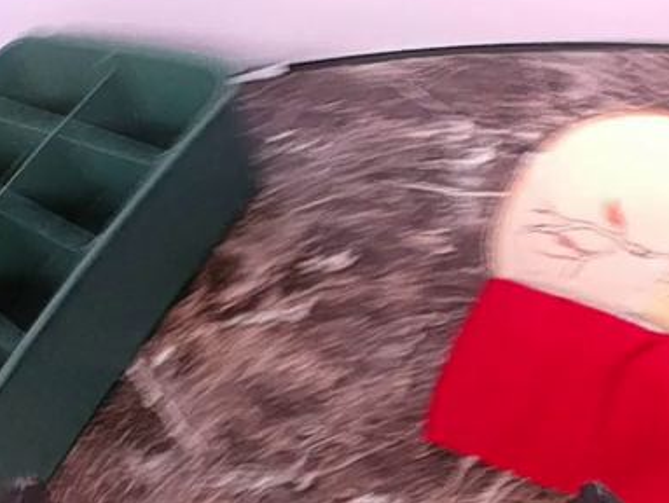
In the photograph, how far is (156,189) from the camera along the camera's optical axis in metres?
0.271

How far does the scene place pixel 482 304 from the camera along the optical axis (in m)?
0.268

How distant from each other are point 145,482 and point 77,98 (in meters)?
0.275

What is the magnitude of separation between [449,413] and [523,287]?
68 mm

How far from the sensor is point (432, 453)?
26.1cm

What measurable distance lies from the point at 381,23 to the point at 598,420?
12.59 inches

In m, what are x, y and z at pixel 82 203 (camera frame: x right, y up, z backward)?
(-0.164, 0.034, -0.369)

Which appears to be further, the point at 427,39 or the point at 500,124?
the point at 427,39

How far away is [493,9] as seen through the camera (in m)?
0.409

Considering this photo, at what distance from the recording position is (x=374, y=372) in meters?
0.288

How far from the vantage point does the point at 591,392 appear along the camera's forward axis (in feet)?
0.747

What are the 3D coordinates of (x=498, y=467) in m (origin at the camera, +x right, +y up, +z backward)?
(0.069, -0.088, -0.230)

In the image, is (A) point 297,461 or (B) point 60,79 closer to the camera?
(A) point 297,461

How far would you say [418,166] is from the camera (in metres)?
0.357

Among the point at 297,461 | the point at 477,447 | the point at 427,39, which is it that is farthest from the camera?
the point at 427,39

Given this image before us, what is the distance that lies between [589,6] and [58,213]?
15.82 inches

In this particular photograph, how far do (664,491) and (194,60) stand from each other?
31.4 cm

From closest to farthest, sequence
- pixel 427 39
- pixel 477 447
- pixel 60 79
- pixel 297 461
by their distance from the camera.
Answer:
pixel 477 447
pixel 297 461
pixel 60 79
pixel 427 39

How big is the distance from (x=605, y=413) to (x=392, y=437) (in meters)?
0.099

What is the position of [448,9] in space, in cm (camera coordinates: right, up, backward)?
(8.4, 17.8, -41.2)

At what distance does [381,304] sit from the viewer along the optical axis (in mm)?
309

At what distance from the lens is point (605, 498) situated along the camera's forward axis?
0.229ft

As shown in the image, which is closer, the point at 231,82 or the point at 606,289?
the point at 606,289
